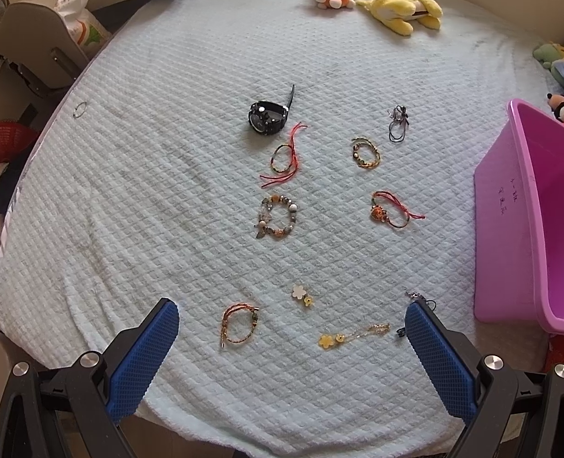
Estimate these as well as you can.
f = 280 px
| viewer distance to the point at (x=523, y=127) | 32.8cm. |
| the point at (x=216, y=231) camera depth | 42.6cm. |
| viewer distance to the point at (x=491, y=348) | 34.4cm. |
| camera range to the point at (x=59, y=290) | 39.7cm. |
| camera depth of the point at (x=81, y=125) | 52.7cm. |
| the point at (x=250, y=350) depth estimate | 36.9cm. |
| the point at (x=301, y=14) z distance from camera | 63.6cm. |
